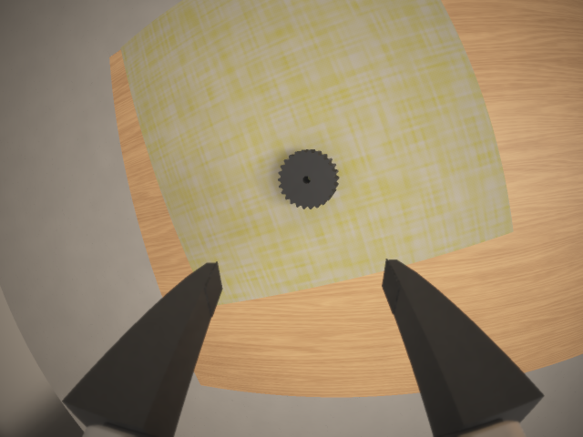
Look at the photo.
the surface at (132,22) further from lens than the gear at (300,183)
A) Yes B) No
A
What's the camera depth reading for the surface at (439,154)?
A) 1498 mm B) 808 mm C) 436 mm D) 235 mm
D
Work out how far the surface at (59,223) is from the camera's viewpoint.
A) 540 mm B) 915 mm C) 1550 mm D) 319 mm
C
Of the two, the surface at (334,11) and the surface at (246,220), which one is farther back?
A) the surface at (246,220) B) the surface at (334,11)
A
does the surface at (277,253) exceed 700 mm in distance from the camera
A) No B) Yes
A
